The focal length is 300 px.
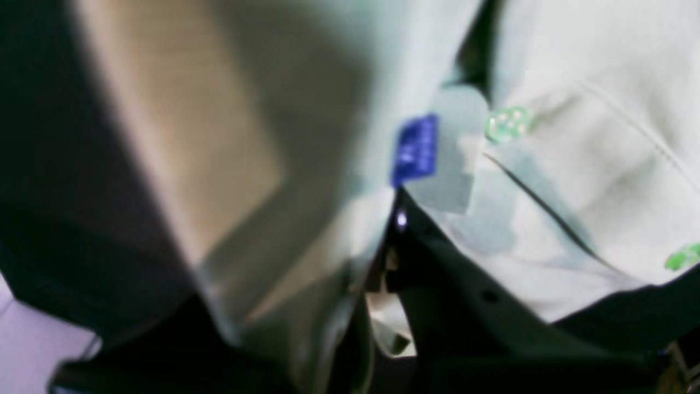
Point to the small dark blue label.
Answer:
(415,149)

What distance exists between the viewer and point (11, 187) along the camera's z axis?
7.36 inches

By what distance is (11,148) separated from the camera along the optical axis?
0.541ft
